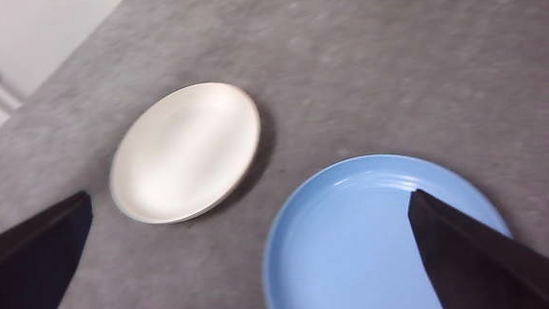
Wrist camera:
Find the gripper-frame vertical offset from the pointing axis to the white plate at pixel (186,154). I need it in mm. down by 187 millimetres
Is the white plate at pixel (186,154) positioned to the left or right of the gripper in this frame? left
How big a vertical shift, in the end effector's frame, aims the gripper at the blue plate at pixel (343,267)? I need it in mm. down by 201 millimetres
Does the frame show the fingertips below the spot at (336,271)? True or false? false
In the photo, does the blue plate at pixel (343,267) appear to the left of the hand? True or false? false
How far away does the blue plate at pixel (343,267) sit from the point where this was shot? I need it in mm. 379 millimetres
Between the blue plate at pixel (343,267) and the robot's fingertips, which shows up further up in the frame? the robot's fingertips
